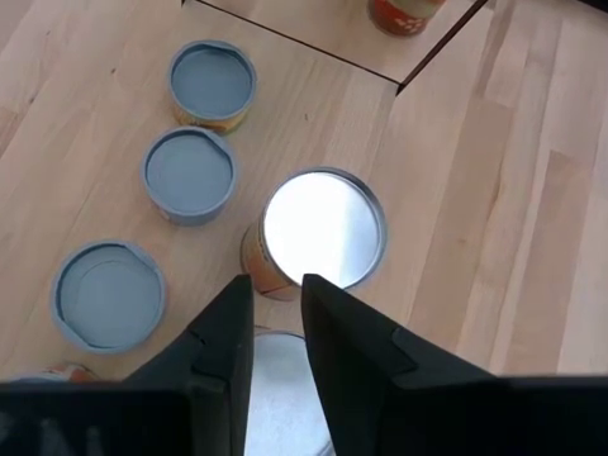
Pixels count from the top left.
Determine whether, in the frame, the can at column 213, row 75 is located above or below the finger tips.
above
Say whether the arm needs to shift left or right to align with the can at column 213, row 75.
left
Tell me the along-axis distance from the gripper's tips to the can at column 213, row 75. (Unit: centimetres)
about 22.6 centimetres
